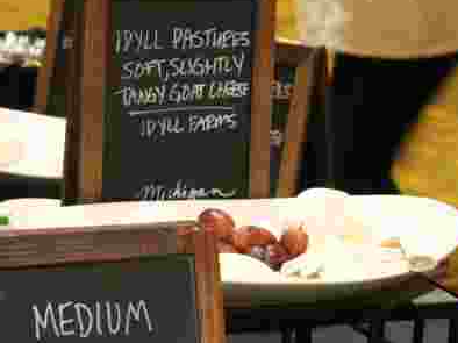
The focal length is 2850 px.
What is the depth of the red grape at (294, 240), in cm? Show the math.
Edges: (294, 224), (294, 259)
Real size ≈ 2.9 cm
Size in the image = 259 - 224 = 35 px
Distance = focal length × real size / size in the image = 2850 × 2.9 / 35 = 236.1 cm
